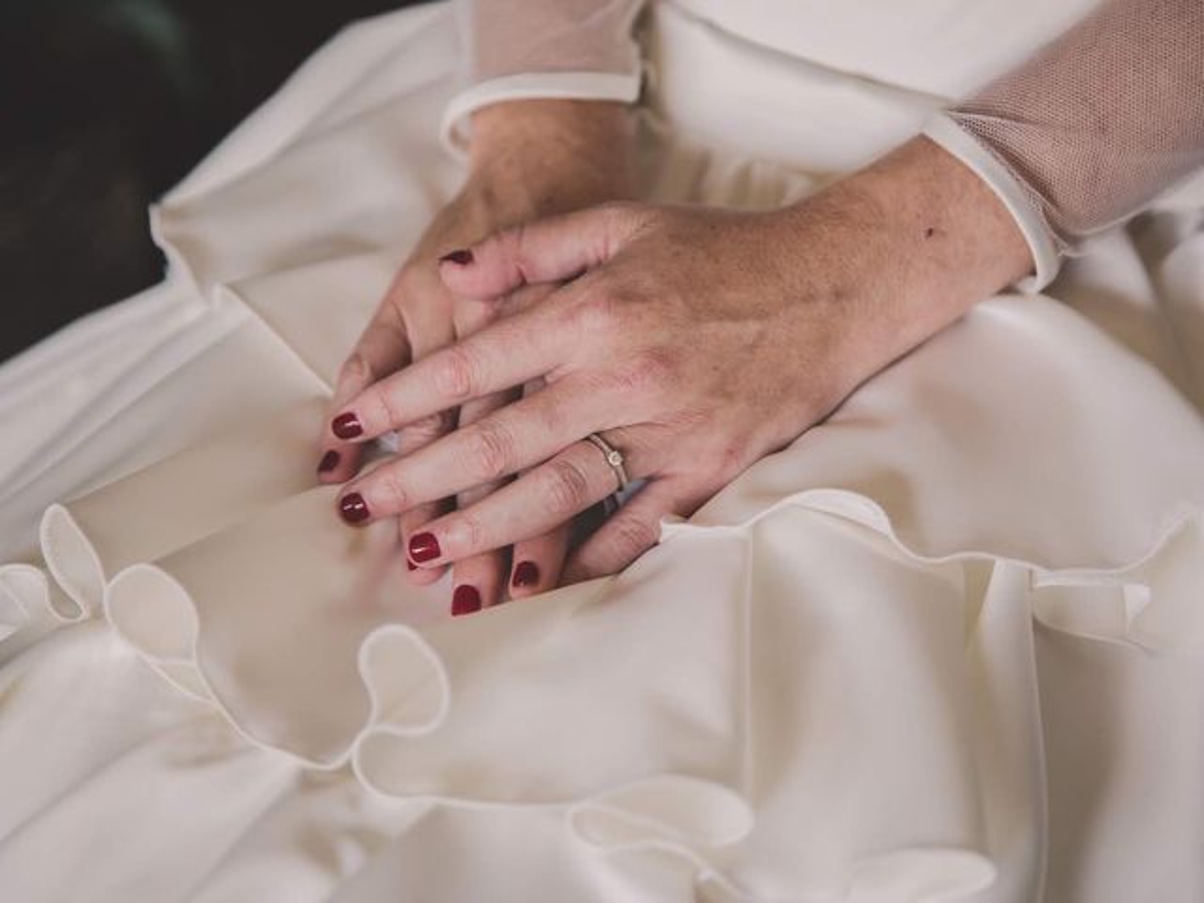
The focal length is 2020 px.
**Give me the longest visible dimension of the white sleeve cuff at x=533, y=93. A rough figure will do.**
At full length, the white sleeve cuff at x=533, y=93 measures close to 0.07 m.

